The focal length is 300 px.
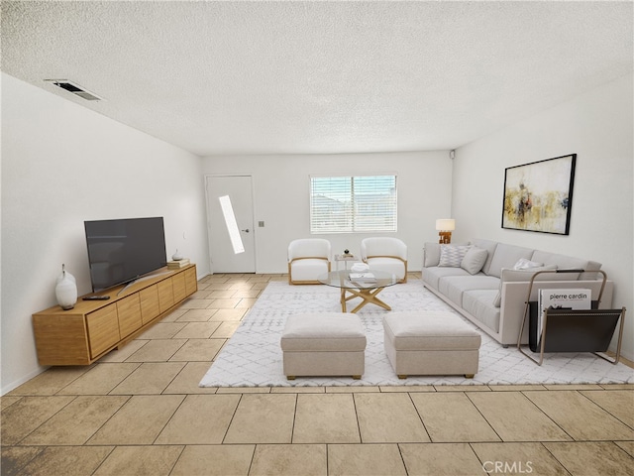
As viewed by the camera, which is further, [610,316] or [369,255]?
[369,255]

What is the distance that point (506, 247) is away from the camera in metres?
4.23

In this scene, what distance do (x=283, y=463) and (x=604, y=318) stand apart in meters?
2.89

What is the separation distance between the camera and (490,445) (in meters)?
1.85

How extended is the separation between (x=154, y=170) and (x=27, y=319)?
109 inches

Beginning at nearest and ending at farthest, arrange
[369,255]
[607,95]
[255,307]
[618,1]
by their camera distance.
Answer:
[618,1] < [607,95] < [255,307] < [369,255]

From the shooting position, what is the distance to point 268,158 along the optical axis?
259 inches

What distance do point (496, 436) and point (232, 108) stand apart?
3.83 m

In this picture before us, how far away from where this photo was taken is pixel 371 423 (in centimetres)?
205

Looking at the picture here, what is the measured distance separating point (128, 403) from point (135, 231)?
2145 millimetres

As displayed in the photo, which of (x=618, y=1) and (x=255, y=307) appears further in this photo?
(x=255, y=307)

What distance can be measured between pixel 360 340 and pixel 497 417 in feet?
3.52

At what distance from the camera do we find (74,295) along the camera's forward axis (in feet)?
9.11

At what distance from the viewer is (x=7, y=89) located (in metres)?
2.48

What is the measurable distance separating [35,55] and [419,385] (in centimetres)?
392

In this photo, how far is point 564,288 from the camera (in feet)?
9.12

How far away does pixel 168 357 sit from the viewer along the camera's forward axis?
9.90ft

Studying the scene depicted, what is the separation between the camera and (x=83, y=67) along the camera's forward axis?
2.42 meters

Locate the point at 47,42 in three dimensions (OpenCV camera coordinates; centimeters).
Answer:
(-186, -135, 205)

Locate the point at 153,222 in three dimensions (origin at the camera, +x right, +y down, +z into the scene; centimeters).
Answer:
(-227, -21, 412)

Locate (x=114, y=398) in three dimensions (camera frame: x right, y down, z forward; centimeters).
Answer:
(-163, 128, 238)

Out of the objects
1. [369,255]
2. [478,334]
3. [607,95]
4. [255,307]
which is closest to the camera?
[478,334]
